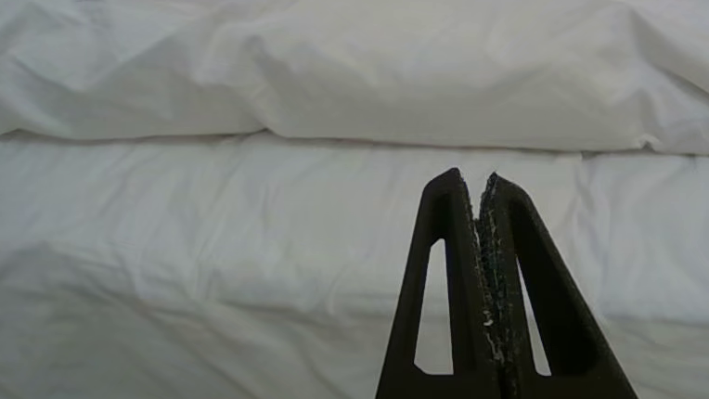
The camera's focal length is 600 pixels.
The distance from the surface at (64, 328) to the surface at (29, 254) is 0.069 metres.
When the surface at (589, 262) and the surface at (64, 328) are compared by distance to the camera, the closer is the surface at (589, 262).
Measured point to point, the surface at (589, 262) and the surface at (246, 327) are 0.258 metres apart.
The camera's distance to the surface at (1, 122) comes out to 0.542 metres.
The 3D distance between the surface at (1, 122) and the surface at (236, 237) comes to 0.234 metres.
